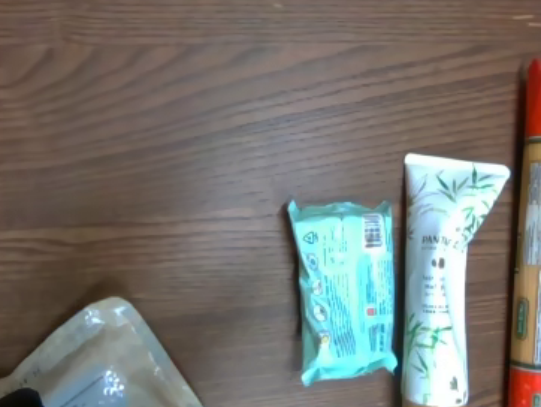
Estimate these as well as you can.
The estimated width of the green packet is 6.9 cm.
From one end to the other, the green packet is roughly 12.4 cm.
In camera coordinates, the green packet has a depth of 34.6 cm.
